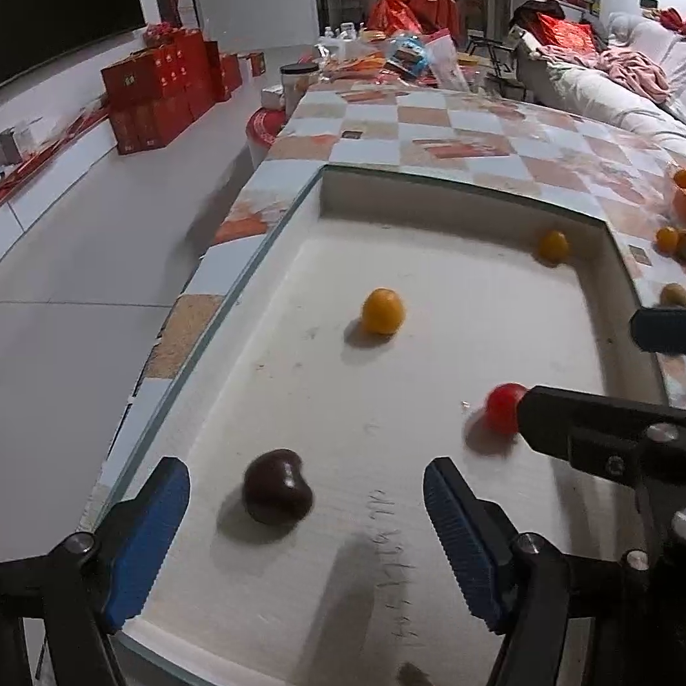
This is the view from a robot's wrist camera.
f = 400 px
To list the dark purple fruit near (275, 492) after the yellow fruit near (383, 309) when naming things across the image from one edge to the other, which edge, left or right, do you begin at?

right

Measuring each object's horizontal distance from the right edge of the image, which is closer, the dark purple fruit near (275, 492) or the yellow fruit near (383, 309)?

the yellow fruit

